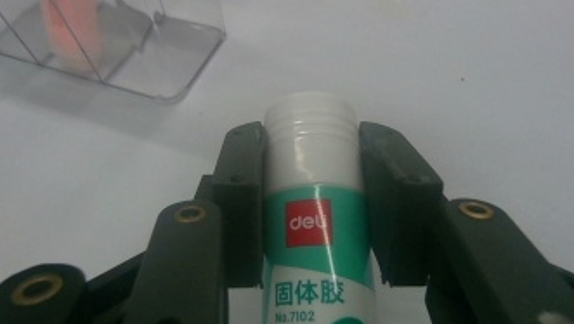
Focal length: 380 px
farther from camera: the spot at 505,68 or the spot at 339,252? the spot at 505,68
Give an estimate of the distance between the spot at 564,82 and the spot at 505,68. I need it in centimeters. 2.7cm
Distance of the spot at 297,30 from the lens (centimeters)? 20.8cm
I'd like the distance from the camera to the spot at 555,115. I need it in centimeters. 17.2cm
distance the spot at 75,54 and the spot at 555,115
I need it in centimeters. 22.5cm
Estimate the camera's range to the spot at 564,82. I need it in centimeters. 18.2cm
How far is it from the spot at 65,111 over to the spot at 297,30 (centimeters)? 12.7cm
